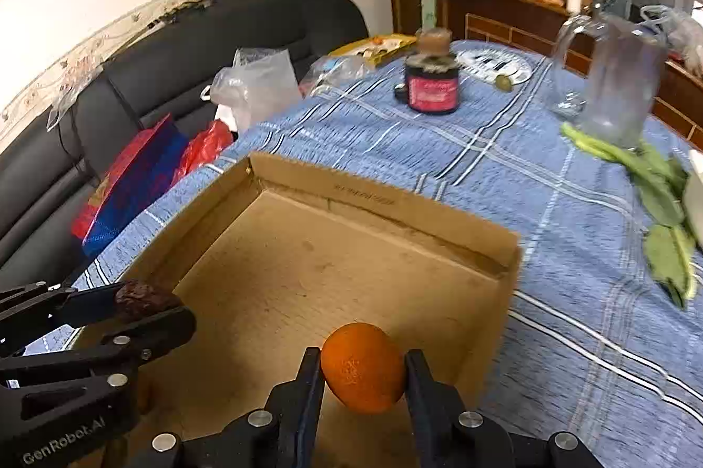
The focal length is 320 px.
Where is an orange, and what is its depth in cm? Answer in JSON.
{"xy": [364, 369], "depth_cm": 10.0}
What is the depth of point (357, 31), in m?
0.975
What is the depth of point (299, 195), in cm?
23.2
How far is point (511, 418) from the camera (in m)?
0.141
